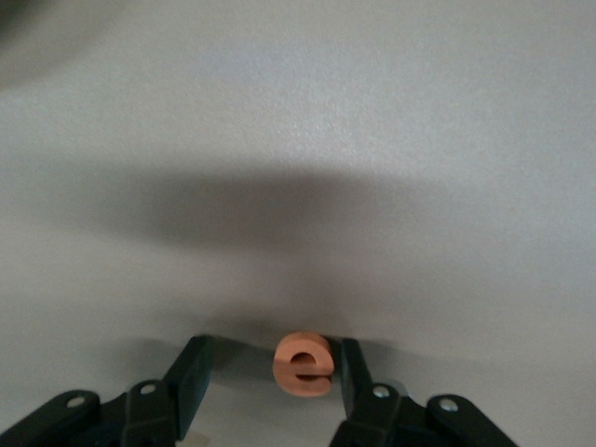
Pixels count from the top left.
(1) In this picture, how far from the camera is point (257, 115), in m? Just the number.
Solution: 0.139
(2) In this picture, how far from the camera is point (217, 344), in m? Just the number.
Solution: 0.153
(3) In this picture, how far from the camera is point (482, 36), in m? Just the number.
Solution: 0.132
